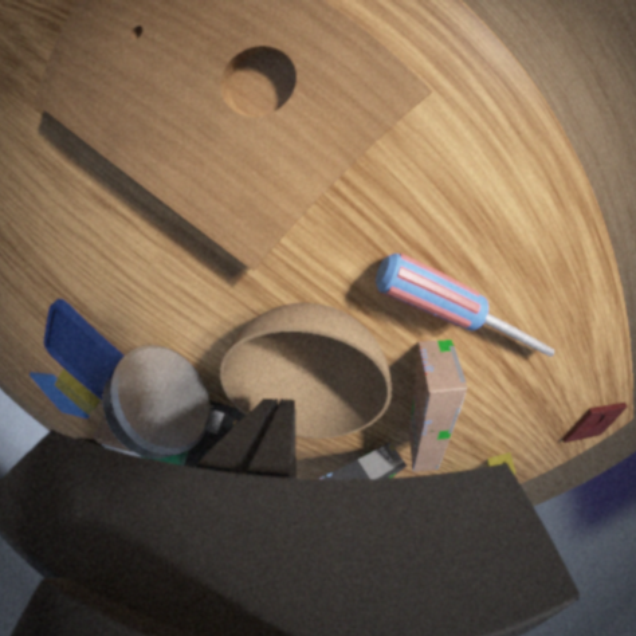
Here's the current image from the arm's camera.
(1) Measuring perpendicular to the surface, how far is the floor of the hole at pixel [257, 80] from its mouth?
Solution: 1.0 cm
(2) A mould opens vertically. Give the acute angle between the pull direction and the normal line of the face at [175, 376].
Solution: 90°
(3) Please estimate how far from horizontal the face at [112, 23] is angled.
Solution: 0°
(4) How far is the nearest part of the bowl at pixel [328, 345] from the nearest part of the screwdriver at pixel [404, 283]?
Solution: 1.9 cm
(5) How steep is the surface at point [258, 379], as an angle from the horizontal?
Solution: 64°
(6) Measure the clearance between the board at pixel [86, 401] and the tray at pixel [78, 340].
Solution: 1.4 cm
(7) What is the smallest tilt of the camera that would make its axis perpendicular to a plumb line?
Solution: 52°
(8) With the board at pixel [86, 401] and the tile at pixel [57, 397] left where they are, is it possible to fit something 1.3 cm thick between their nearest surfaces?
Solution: Yes
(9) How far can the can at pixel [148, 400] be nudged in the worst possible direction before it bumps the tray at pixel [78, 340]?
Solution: 3.2 cm
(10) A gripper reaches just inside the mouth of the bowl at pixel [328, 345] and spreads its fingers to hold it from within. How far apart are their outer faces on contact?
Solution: 9.1 cm
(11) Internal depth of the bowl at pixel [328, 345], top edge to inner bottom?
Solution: 4.3 cm
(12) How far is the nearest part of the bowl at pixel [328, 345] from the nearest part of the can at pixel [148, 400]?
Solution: 5.6 cm
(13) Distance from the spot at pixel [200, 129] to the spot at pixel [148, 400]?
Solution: 17.2 cm
